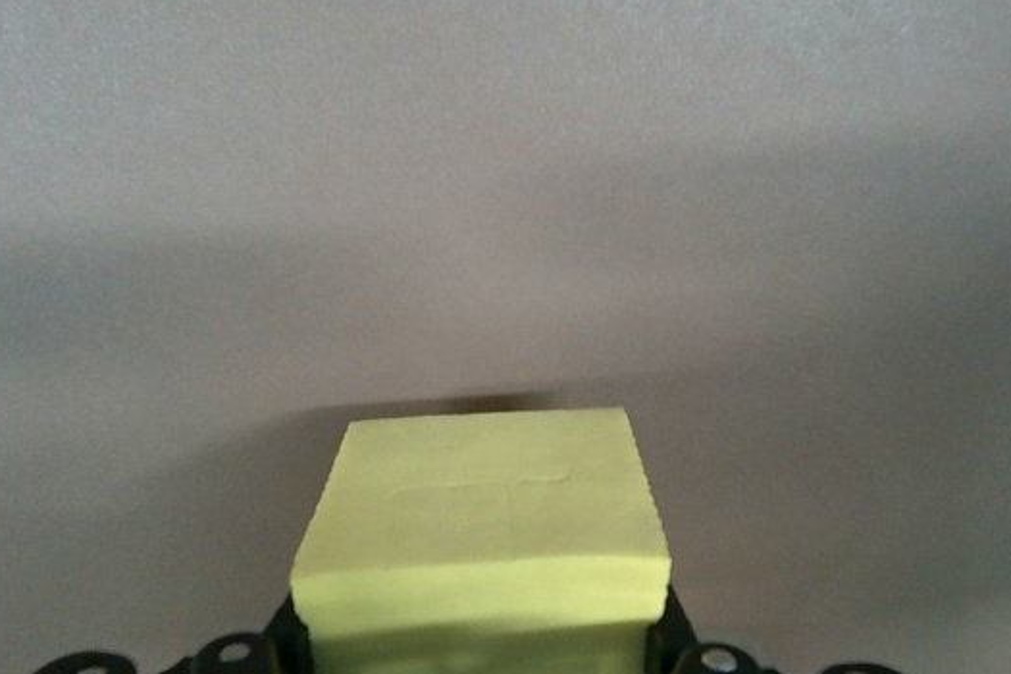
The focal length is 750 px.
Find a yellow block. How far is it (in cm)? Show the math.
Position in the image: (482, 567)
Endpoints: (296, 607), (665, 591)
Size in pixels = sqrt((665 - 296)**2 + (607 - 591)**2) = 369 px
Real size ~ 6.4 cm
Distance from the camera = focal length * real size / size in pixels = 750 * 6.4 / 369 = 13.0 cm
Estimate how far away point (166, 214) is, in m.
0.182
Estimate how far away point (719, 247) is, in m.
0.201
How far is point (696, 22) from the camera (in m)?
0.184
